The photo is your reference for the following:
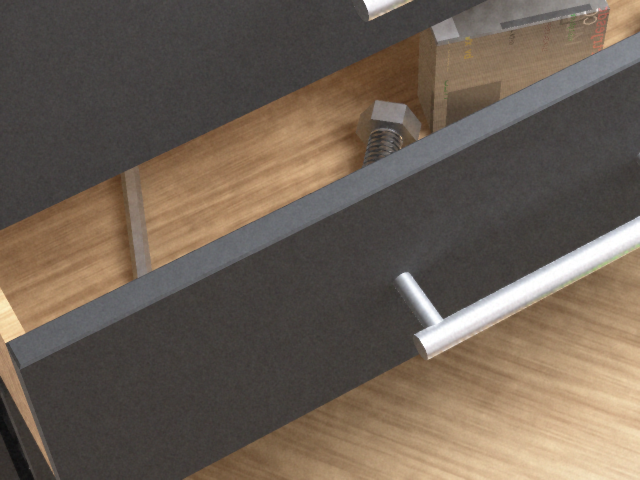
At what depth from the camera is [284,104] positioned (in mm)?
800

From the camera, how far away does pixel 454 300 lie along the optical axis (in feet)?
2.308

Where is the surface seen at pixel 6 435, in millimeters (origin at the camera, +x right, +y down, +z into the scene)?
(-165, 103, 886)

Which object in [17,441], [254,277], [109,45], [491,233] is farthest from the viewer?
[17,441]

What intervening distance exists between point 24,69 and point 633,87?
0.803 ft

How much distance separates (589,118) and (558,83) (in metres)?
0.026

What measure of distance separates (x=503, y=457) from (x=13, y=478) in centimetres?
25.4

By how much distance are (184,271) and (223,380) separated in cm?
7.7

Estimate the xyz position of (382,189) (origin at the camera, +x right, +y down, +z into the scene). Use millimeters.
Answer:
(22, -18, 604)

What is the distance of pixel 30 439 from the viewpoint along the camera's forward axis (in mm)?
778

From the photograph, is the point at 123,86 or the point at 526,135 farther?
the point at 526,135

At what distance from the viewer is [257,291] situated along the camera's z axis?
2.009ft

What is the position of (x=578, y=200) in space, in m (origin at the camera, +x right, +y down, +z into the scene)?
(0.106, -0.016, 0.694)

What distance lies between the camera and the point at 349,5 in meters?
0.585

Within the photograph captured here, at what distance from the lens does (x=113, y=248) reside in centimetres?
75.8

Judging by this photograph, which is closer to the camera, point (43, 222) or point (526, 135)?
point (526, 135)

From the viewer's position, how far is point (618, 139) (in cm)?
67.2

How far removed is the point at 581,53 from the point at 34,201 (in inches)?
11.56

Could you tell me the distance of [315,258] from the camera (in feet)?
2.023

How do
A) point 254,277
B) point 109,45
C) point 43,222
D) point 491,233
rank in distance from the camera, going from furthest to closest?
1. point 43,222
2. point 491,233
3. point 254,277
4. point 109,45

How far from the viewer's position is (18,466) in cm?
87.6

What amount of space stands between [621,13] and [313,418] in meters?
0.267
